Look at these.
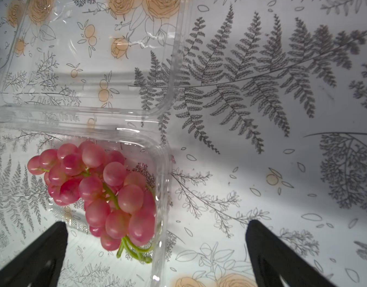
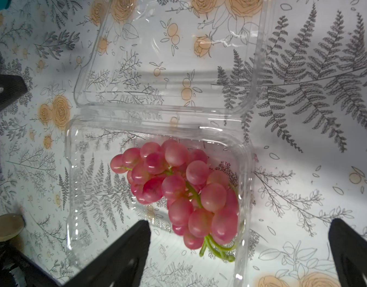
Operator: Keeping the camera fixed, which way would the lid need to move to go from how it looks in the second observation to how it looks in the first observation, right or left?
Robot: Left.
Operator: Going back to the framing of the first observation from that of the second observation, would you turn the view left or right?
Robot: Right.
